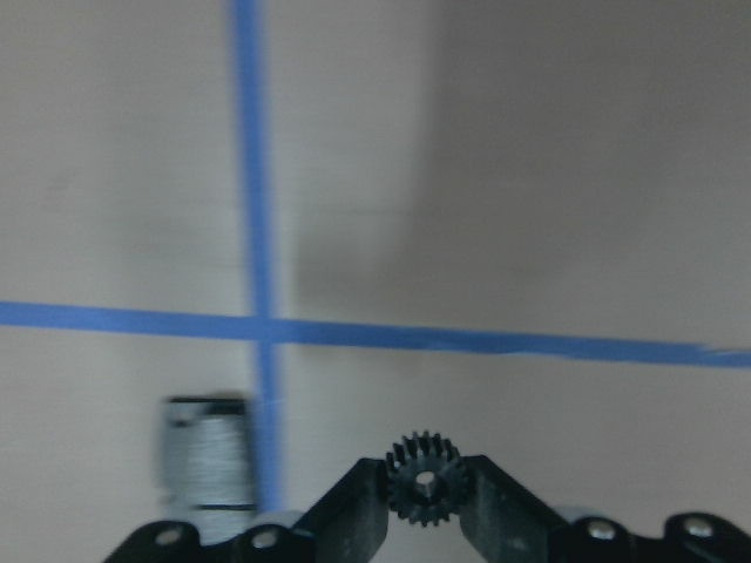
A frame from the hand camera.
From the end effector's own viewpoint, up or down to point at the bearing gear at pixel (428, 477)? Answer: Up.
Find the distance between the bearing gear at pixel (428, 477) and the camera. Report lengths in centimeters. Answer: Around 13.1 cm.
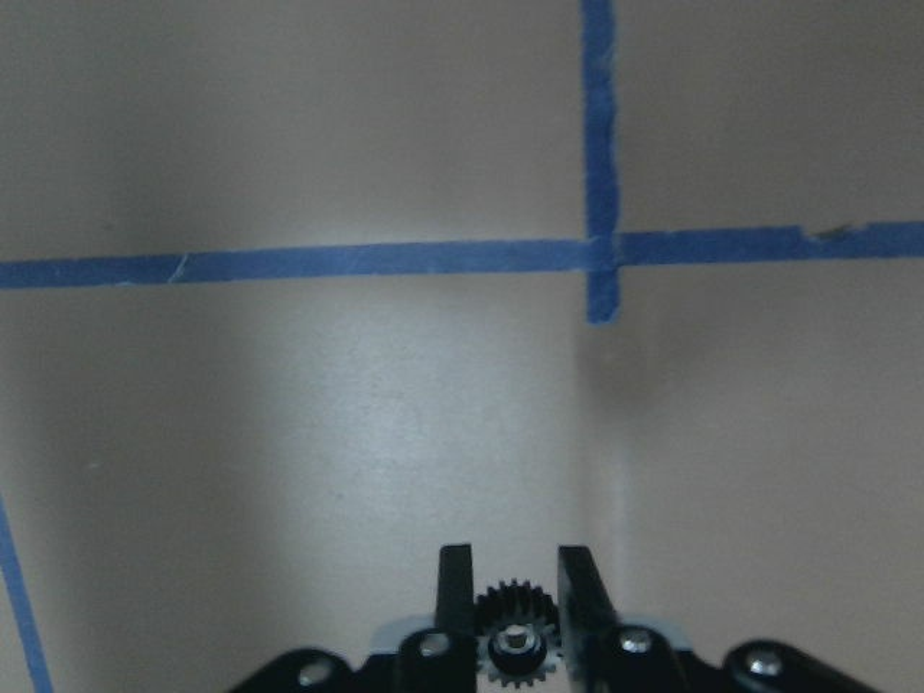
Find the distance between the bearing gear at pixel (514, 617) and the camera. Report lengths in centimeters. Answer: Around 15.6 cm.
